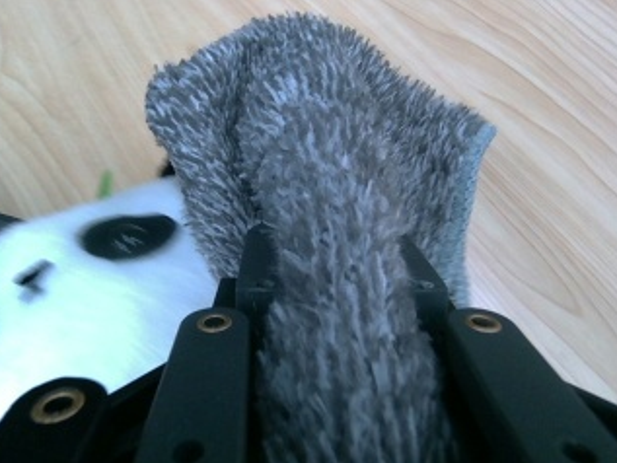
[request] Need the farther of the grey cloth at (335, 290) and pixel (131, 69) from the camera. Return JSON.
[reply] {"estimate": "pixel (131, 69)"}
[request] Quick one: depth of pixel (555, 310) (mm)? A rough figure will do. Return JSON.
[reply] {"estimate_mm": 187}
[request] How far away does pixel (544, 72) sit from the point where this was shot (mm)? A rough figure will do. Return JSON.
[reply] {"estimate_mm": 222}
